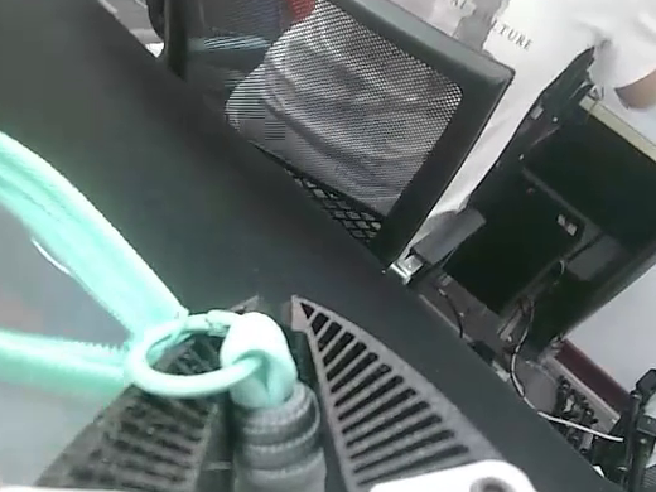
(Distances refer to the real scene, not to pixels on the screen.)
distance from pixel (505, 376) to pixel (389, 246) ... 87.8 cm
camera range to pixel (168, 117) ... 51.2 cm
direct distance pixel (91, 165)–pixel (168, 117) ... 10.3 cm
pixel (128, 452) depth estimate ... 8.7 cm
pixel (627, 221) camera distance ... 136.0 cm
